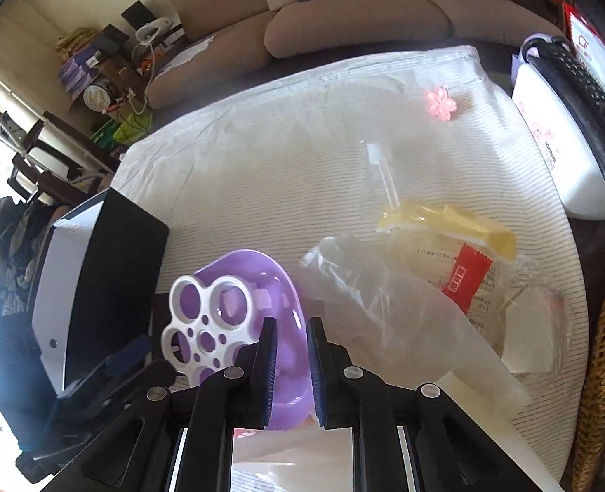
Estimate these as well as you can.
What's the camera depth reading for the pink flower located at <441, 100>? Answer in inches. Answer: 9.7 inches
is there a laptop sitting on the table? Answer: No, there's no laptop on the table.
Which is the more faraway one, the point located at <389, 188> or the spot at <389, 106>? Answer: the spot at <389, 106>
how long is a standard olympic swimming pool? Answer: An Olympic pool is 50 metres long.
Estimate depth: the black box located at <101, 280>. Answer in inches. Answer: 8.6 inches
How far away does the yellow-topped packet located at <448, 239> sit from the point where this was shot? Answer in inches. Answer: 6.2 inches
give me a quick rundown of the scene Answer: A black two-fingered gripper is reaching over a table with a white ribbed cover. On it are a purple dish with a white ringed plastic piece, some clear plastic bags and packets, and a small pink flower. A brown sofa and some household clutter are in the background.
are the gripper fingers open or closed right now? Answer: They're open, with a gap between the two fingers.
